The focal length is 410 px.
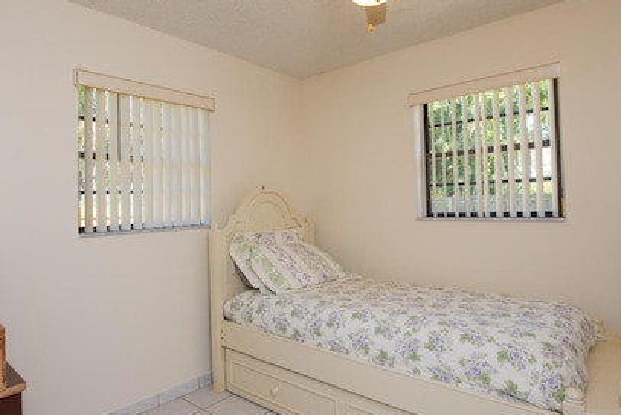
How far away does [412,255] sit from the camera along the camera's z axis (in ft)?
10.3

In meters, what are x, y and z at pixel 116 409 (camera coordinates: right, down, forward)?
(-1.16, 1.20, 2.38)

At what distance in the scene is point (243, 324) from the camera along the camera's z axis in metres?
2.64

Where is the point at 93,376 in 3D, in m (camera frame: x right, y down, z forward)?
(-1.25, 0.96, 2.27)

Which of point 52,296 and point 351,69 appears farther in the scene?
point 351,69

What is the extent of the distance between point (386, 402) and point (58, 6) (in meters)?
2.68

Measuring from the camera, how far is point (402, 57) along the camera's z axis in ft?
10.3

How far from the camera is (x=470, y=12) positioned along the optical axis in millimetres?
2572

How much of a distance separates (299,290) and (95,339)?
1247mm

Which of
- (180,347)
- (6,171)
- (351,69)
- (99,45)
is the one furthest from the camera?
(351,69)

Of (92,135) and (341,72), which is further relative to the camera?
(341,72)

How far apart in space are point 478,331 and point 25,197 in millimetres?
2285

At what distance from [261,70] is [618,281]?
2.80m

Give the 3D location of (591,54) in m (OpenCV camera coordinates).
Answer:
(1.61, -0.89, 2.45)

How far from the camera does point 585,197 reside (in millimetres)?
2501

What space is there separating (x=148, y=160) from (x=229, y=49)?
105 centimetres

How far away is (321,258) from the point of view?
10.1ft

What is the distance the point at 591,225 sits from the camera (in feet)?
8.18

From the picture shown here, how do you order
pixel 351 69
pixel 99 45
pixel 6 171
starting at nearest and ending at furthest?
1. pixel 6 171
2. pixel 99 45
3. pixel 351 69

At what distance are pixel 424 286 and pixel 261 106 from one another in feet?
6.22

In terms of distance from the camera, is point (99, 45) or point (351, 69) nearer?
point (99, 45)

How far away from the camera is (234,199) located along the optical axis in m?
3.10

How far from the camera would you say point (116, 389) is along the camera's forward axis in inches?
93.9
